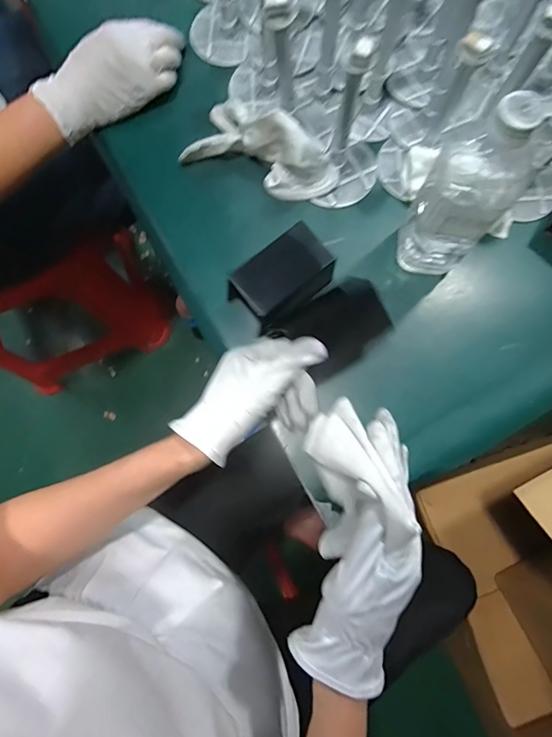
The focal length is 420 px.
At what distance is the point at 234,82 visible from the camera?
0.518 meters

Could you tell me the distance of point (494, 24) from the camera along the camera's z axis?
1.743 feet

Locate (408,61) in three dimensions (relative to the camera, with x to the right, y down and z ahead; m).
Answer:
(0.162, -0.375, 0.518)

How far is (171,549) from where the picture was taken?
1.526 feet

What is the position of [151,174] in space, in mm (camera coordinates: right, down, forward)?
(-146, -227, 496)

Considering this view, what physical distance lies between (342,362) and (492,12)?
0.503 meters

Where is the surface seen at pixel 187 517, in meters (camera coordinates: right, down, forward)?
(-0.107, 0.181, 0.513)

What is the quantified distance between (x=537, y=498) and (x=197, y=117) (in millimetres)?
626

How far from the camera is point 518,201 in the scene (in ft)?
1.557

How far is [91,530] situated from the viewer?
0.373 m

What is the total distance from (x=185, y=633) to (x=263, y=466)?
199 mm

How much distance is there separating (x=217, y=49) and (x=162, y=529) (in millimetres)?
589

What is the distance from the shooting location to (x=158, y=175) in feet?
1.625

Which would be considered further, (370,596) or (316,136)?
(316,136)

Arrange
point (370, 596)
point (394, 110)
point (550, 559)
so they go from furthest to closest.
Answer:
point (550, 559), point (394, 110), point (370, 596)

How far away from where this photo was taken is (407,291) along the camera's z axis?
0.469 m

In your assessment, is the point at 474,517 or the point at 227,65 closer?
the point at 227,65

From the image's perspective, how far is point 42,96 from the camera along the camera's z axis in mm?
466

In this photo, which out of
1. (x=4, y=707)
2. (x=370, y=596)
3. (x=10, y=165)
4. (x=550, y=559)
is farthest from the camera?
(x=550, y=559)

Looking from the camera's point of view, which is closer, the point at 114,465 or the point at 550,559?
the point at 114,465

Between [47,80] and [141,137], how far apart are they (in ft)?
0.352

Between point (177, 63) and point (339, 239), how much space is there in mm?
291

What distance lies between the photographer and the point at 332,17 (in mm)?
420
